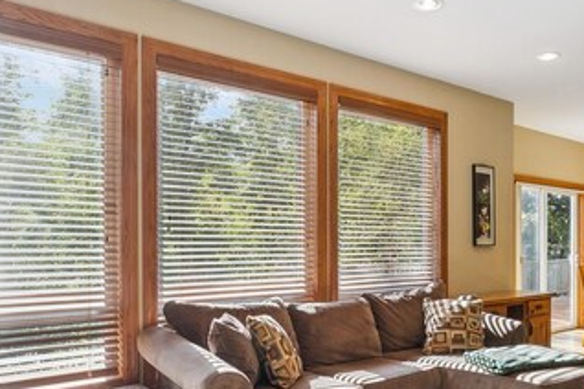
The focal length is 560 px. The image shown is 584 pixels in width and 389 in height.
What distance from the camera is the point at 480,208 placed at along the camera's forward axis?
5.23 meters

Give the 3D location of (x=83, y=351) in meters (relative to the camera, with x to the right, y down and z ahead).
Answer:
(-1.13, 0.89, 3.34)

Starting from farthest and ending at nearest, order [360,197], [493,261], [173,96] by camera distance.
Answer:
1. [493,261]
2. [360,197]
3. [173,96]

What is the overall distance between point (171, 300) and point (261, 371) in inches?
30.3

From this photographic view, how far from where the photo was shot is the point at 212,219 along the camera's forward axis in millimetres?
3813

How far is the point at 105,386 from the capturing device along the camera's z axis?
332cm

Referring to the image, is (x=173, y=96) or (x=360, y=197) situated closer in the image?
(x=173, y=96)

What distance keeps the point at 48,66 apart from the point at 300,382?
7.13ft

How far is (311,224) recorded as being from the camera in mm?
4221

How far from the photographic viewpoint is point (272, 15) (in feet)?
12.8

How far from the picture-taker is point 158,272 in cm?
356

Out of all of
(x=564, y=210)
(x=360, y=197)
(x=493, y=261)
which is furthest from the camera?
(x=564, y=210)

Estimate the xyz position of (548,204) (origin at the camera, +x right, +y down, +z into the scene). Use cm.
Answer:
(345, 12, 715)

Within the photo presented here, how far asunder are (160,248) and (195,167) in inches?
22.0

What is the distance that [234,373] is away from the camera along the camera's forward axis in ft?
8.69

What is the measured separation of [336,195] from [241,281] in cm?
100

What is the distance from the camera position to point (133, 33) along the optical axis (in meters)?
3.63

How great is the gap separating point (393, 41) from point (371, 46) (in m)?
0.21

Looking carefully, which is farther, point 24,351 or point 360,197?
point 360,197

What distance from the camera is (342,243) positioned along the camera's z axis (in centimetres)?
440

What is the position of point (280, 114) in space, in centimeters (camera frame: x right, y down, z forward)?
(-6, -55, 417)

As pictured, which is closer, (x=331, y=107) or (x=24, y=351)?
(x=24, y=351)

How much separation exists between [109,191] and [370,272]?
2.07 m
